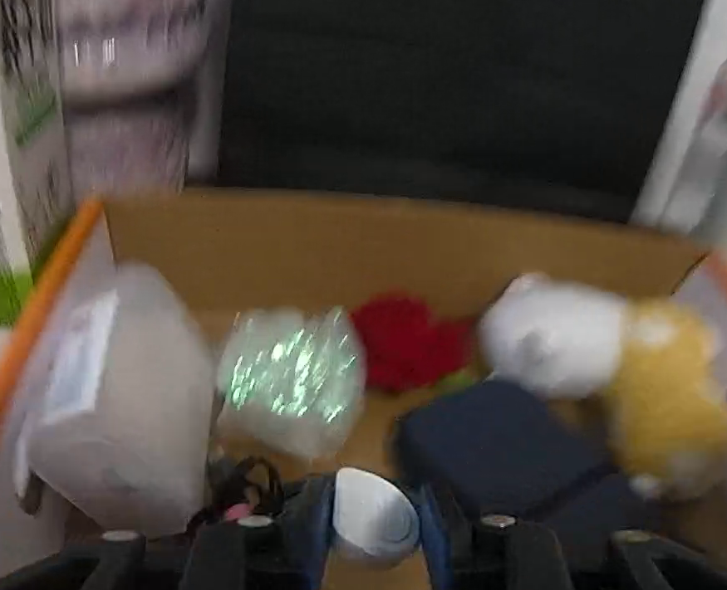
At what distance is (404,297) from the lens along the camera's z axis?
28.5 centimetres

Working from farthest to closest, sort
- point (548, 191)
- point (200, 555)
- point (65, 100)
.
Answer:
1. point (548, 191)
2. point (65, 100)
3. point (200, 555)

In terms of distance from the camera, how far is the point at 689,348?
25.4cm

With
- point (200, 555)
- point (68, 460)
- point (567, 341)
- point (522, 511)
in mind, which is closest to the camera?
point (200, 555)

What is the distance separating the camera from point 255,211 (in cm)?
27.8

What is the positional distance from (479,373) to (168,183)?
22.6 centimetres

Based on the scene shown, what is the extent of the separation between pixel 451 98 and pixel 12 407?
26.3cm

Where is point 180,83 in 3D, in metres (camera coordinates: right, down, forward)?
(-0.106, -0.124, 0.335)

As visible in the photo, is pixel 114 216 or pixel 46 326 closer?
pixel 46 326

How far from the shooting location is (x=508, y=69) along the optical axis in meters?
0.31

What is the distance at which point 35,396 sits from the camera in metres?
0.18

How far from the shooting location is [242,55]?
0.31 metres

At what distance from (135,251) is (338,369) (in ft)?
0.40

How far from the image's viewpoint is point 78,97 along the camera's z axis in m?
0.30

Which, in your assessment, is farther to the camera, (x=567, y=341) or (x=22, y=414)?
(x=567, y=341)

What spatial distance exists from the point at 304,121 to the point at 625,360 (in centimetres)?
20.7

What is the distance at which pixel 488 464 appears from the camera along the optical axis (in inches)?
8.80

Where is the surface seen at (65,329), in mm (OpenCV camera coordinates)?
(-112, 12, 214)

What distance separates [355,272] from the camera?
0.30 metres

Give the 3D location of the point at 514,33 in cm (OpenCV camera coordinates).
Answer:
(7.9, -14.0, 30.2)

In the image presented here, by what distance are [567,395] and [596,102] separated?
16.6 centimetres

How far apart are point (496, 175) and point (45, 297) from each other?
25.0cm

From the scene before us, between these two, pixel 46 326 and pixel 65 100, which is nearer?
pixel 46 326
